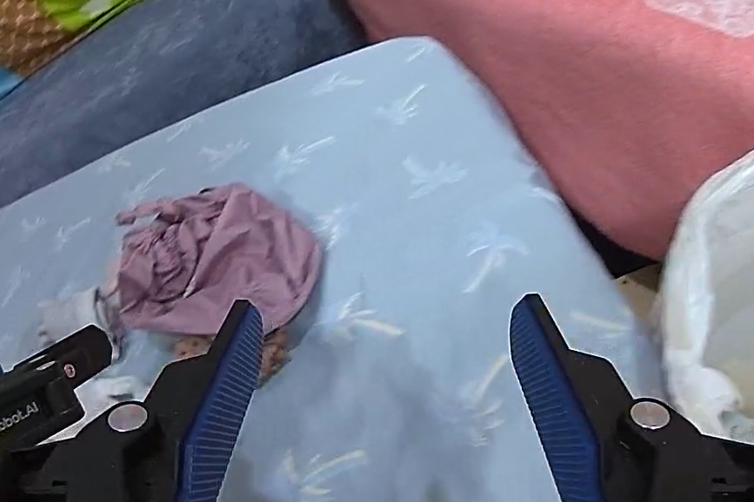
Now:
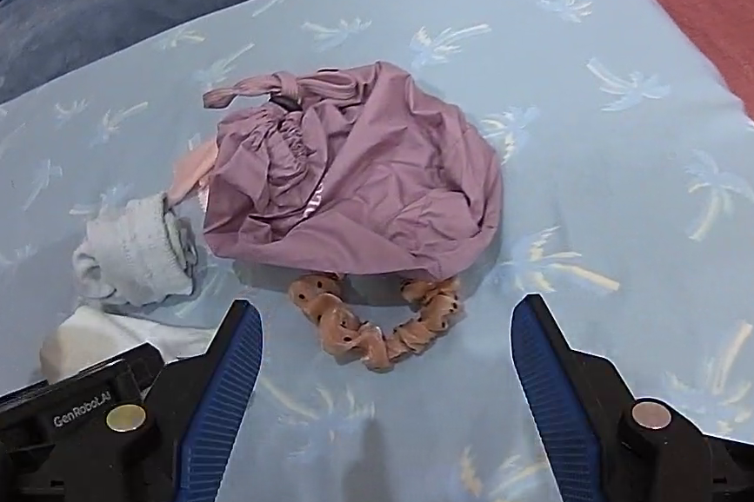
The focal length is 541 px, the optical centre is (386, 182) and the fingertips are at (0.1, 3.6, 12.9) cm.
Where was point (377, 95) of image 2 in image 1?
[228, 208]
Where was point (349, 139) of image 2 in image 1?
[209, 241]
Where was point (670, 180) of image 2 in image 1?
[455, 246]
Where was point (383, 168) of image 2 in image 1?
[238, 259]
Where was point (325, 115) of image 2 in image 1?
[194, 226]
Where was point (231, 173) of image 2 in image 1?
[129, 271]
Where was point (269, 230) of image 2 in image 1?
[161, 308]
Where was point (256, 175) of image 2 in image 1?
[145, 271]
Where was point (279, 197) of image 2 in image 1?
[165, 285]
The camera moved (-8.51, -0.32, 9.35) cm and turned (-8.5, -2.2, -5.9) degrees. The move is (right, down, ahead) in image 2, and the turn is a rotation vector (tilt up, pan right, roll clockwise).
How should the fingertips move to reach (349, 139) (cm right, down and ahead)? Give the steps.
In image 1: (209, 241)
Lens distortion: too large to triangulate
Estimated depth ≈ 24.4 cm
Right of the camera = (x − centre x) × depth ÷ focal length = (349 − 386) × 24.4 ÷ 541 = -1.7 cm
Down from the camera = (y − centre y) × depth ÷ focal length = (139 − 182) × 24.4 ÷ 541 = -1.9 cm
From the fingertips = (right, down, depth) − fingertips = (-1.7, -1.9, 24.4) − (0.1, 3.6, 12.9) = (-1.8, -5.5, 11.5) cm
Between the fingers? no
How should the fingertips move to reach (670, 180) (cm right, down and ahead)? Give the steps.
In image 1: (455, 246)
Lens distortion: too large to triangulate
Estimated depth ≈ 23.6 cm
Right of the camera ≈ 13.7 cm
Down from the camera ≈ -0.1 cm
From the fingertips = (right, down, depth) − fingertips = (13.7, -0.1, 23.6) − (0.1, 3.6, 12.9) = (13.6, -3.7, 10.7) cm
Between the fingers? no
